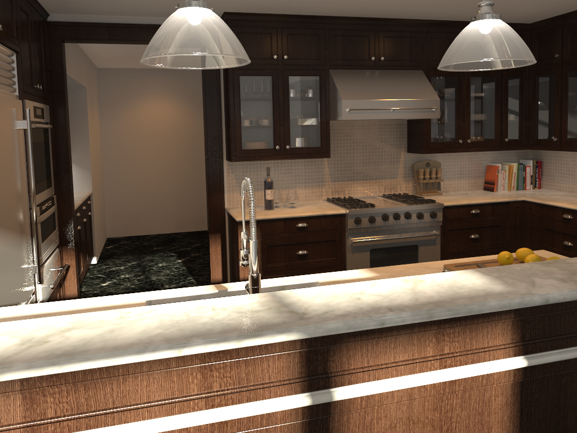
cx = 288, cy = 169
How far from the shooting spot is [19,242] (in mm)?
2921

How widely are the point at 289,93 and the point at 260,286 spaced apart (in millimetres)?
2850

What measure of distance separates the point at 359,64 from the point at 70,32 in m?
2.49

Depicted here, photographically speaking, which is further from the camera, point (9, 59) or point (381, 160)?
point (381, 160)

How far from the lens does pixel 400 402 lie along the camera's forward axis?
1.40 metres

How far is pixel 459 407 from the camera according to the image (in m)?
1.47

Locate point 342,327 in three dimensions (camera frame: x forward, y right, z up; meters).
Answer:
(1.32, 0.14, -0.42)

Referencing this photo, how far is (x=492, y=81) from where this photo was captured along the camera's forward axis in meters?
4.90

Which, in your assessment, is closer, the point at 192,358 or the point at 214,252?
the point at 192,358

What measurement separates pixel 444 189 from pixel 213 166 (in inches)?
94.8

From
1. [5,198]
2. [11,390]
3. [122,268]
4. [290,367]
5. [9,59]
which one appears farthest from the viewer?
[122,268]

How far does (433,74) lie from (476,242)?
1619 millimetres

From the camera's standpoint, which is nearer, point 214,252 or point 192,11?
point 192,11

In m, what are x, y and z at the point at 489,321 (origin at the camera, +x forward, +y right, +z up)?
(1.46, 0.59, -0.45)

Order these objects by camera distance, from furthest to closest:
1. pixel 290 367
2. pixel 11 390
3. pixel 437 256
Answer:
1. pixel 437 256
2. pixel 290 367
3. pixel 11 390

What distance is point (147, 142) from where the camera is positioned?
7.75 m

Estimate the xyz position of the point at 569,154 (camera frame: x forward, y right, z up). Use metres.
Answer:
(4.93, 2.78, 0.15)

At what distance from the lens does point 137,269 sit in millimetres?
5886

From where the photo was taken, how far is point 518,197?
15.5ft

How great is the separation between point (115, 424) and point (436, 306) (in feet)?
2.94

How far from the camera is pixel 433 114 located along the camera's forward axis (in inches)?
174

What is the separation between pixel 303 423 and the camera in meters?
1.34

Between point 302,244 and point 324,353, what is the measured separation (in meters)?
2.83
